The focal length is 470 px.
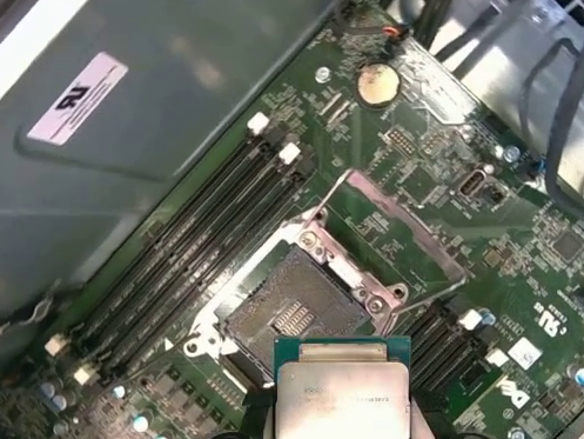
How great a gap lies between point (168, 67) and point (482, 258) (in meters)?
0.168

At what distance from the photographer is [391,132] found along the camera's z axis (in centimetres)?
23.1

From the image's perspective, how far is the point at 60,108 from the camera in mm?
128

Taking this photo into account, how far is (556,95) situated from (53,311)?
0.282 meters

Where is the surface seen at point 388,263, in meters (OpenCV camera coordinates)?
(0.049, 0.022, 0.232)

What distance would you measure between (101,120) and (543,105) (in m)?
0.211

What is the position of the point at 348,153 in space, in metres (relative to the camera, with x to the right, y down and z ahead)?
(0.029, -0.033, 0.233)

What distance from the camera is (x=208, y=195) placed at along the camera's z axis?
24.0 centimetres

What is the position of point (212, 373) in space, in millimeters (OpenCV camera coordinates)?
(-41, 80, 241)

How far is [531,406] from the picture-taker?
0.225 meters

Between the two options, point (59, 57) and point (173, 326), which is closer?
point (59, 57)

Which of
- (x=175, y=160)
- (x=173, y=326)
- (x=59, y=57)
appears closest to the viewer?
(x=59, y=57)

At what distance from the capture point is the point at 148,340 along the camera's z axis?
0.245m

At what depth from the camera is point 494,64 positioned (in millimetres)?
238

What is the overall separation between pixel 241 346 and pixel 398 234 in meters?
0.098

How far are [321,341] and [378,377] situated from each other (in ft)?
0.069

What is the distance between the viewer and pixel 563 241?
22.3cm

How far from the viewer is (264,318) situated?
0.235 m

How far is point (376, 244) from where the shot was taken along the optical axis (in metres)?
0.232

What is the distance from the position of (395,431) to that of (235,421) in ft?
0.409

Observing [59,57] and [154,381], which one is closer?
[59,57]

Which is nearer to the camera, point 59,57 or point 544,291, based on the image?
point 59,57

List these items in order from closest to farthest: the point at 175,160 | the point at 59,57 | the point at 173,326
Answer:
1. the point at 59,57
2. the point at 175,160
3. the point at 173,326
